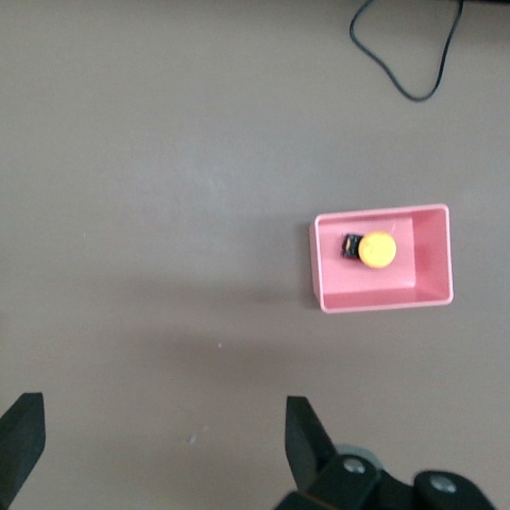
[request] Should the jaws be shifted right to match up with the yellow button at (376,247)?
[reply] Yes
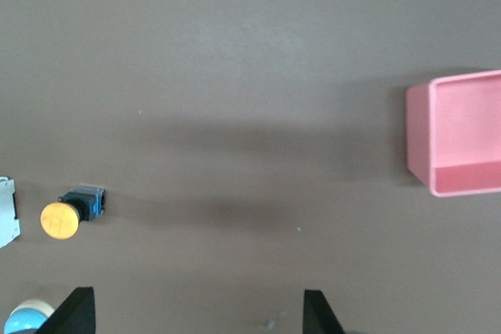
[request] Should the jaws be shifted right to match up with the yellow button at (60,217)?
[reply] No
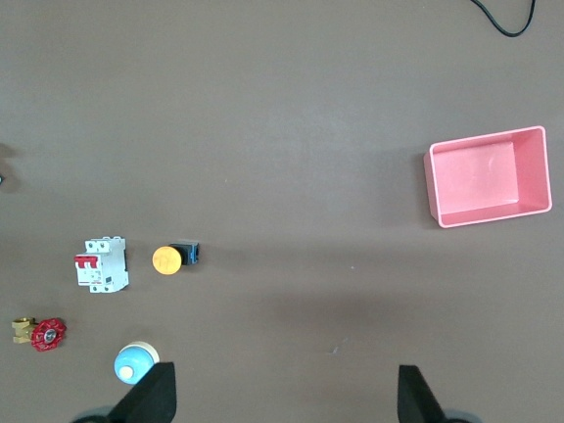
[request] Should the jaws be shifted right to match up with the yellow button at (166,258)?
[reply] No
